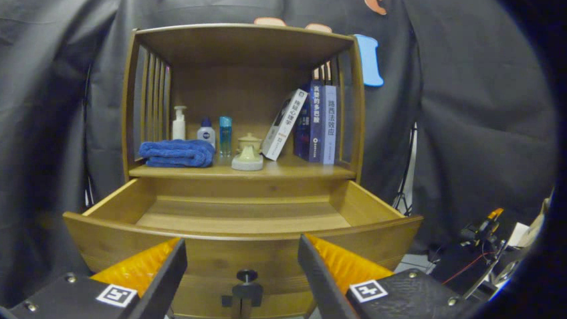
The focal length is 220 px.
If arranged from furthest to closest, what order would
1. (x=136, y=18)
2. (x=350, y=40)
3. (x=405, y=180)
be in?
(x=405, y=180), (x=136, y=18), (x=350, y=40)

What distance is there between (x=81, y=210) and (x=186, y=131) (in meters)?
0.589

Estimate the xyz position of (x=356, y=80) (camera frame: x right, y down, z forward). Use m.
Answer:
(0.184, -0.213, 0.478)

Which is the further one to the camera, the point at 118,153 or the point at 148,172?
the point at 118,153

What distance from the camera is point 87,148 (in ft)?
1.994

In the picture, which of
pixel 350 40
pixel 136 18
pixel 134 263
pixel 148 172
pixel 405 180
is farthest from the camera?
pixel 405 180

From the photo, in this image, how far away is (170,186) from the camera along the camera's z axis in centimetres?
52.0

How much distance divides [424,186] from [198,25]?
4.345 ft

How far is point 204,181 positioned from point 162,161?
5.17 inches

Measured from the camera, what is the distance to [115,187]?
687 mm

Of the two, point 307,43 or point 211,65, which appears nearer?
point 307,43

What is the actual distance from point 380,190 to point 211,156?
3.047ft

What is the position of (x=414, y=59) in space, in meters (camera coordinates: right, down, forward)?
(0.798, -0.640, 0.965)

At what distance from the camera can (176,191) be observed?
20.74 inches

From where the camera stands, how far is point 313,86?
61.0 centimetres

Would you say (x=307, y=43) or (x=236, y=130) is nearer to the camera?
(x=307, y=43)

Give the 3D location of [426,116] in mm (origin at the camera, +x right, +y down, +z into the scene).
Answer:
(812, -264, 1008)

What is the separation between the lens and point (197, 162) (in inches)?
18.74

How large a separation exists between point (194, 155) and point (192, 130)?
0.314 meters

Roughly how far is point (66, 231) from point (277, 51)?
108.9 centimetres

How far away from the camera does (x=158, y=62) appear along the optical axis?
0.538 meters

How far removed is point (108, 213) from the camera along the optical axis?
10.74 inches

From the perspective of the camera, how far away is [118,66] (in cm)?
62.6
